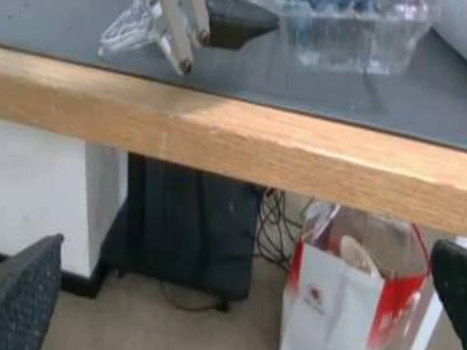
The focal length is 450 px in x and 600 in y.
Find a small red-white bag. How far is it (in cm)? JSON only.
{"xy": [360, 266], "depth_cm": 110.1}
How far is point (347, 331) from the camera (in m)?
1.095
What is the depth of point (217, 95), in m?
0.273
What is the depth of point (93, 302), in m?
1.306
